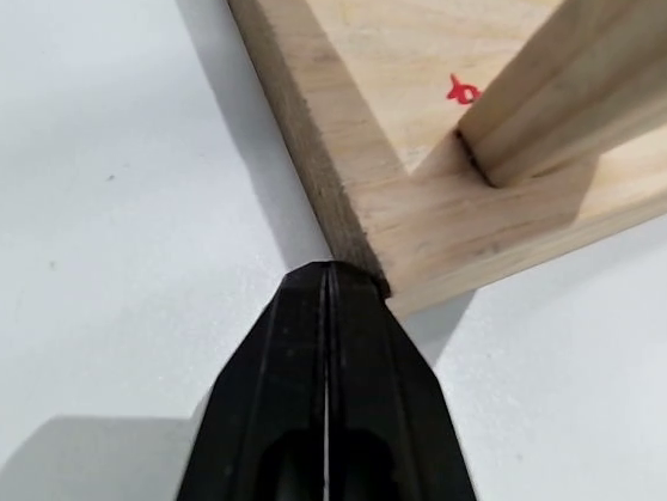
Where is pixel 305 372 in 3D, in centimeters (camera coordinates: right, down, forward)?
(-0.5, 2.0, 5.9)

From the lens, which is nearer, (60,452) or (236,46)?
(60,452)

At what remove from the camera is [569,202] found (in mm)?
98

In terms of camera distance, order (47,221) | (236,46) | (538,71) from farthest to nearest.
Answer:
(236,46) > (47,221) > (538,71)

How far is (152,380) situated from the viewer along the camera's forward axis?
92mm

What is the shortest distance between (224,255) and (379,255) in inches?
2.05

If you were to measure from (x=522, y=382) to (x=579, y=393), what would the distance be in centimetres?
1.9

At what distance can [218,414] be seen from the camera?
5.5cm

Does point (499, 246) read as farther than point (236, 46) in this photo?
No

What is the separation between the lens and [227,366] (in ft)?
0.198

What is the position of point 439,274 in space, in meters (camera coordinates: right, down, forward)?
(0.024, 0.005, 0.083)

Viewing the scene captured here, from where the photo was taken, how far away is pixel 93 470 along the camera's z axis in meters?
0.082

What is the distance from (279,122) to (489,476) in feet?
0.427

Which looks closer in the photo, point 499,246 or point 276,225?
point 499,246

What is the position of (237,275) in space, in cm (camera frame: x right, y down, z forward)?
(-2.9, 0.8, 10.8)

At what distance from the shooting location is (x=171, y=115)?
0.423 ft

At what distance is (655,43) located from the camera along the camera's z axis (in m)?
0.068

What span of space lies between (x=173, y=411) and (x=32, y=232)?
0.215 feet

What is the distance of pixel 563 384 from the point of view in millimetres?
114

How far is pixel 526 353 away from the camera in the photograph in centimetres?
11.6

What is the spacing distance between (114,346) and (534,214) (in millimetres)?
115

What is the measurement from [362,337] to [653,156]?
0.115 meters

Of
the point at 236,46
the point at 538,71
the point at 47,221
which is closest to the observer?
the point at 538,71
